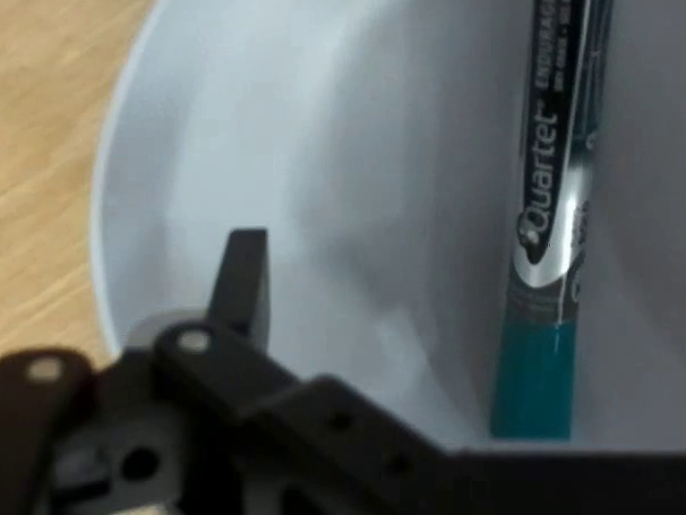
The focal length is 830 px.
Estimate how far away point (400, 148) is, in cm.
19.5
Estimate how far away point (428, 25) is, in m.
0.184
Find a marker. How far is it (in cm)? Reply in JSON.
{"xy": [560, 97], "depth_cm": 17.7}
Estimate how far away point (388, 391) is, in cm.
19.9
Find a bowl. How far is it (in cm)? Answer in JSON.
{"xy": [281, 97], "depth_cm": 18.3}
